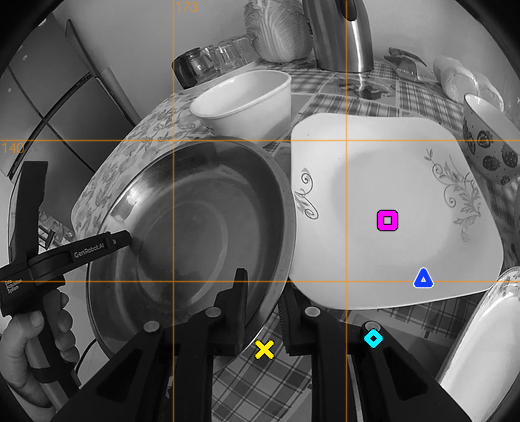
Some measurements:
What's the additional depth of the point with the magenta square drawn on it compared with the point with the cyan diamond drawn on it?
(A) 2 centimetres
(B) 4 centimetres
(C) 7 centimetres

C

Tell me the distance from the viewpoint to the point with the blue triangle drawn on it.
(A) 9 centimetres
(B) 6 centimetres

A

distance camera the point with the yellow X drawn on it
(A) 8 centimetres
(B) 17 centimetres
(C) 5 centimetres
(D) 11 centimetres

D

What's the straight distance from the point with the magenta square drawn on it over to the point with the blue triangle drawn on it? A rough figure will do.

5 centimetres

